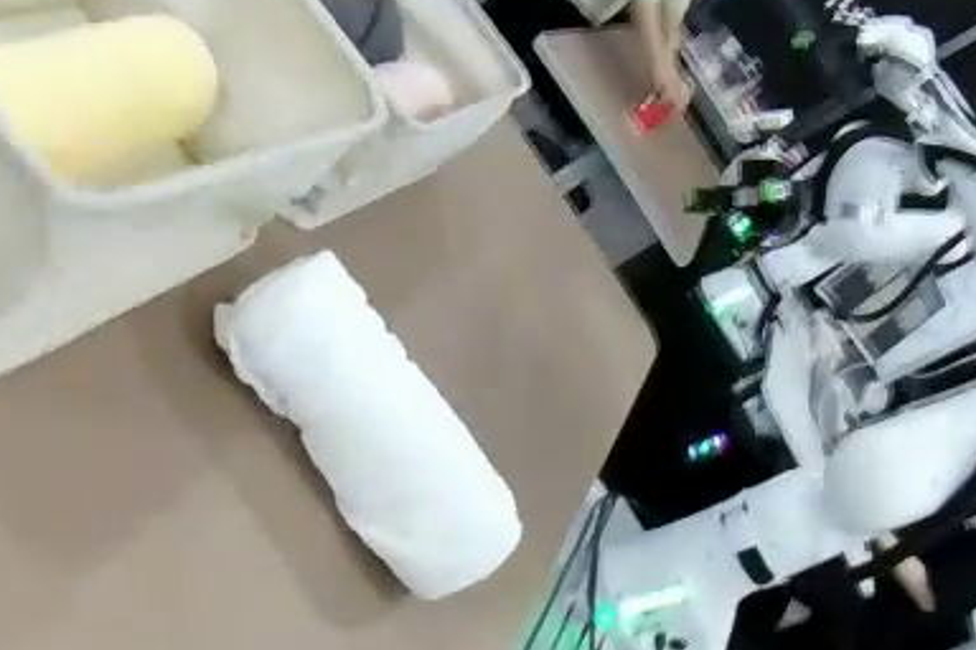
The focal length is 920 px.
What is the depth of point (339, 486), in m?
0.515
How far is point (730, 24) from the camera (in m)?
3.843
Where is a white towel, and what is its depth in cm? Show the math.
Position in the image: (413, 481)
Endpoints: (261, 279), (482, 577)
Apparent size = sqrt((482 - 261)^2 + (577 - 279)^2) = 371 px
Real size: about 20.4 cm
Distance = focal length * real size / apparent size = 920 * 20.4 / 371 = 50.6 cm
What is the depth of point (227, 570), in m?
0.452
